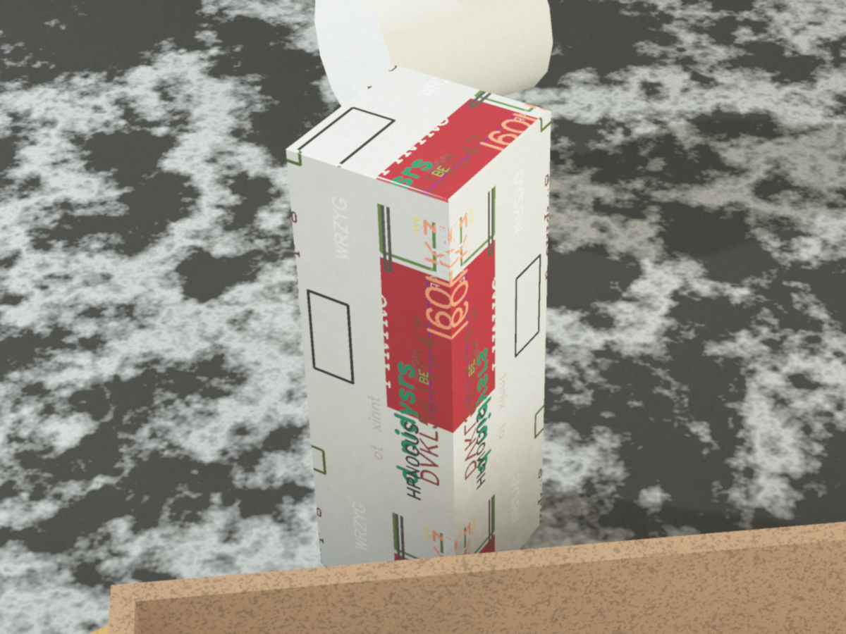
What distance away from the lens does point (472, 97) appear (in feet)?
2.054

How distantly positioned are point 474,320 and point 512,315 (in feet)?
0.104

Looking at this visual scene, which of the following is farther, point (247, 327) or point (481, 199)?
point (247, 327)

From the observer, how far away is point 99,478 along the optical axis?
2.539ft

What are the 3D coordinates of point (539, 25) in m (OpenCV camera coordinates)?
(0.059, -0.149, 0.871)

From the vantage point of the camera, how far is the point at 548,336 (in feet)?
2.785

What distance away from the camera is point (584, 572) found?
22.09 inches

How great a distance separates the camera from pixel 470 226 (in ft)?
1.942

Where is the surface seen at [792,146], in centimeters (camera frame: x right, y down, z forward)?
(21.2, -9.8, 98.4)

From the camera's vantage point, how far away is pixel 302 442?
2.591 feet

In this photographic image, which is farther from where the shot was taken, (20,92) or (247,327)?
(20,92)

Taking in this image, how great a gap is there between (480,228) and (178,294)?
322mm

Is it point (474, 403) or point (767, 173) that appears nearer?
point (474, 403)

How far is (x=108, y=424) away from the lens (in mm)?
804

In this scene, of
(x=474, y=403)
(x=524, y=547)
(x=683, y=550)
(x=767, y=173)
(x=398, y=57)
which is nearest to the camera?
(x=683, y=550)

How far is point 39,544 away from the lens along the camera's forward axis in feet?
2.432

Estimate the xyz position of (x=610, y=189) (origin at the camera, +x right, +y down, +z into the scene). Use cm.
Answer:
(10.4, -7.1, 95.3)

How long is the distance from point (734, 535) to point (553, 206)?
399 millimetres

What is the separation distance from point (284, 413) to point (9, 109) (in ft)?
1.127

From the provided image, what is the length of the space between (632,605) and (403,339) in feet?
0.416

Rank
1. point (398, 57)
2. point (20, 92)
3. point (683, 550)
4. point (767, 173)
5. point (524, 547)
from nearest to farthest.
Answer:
1. point (683, 550)
2. point (524, 547)
3. point (398, 57)
4. point (767, 173)
5. point (20, 92)

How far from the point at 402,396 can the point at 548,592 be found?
107 mm

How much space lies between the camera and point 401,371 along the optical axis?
2.072 ft
